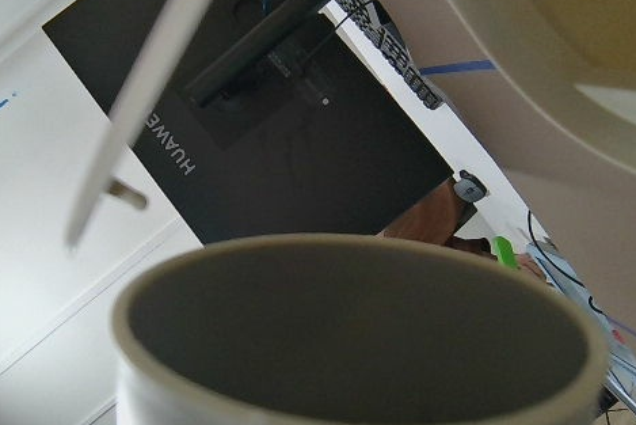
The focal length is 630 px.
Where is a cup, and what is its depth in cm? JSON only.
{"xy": [354, 416], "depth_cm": 14.9}
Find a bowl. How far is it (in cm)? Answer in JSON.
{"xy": [476, 34], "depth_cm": 18.3}
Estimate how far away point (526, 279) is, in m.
0.127
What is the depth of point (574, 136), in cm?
17.2
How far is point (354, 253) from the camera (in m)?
0.145
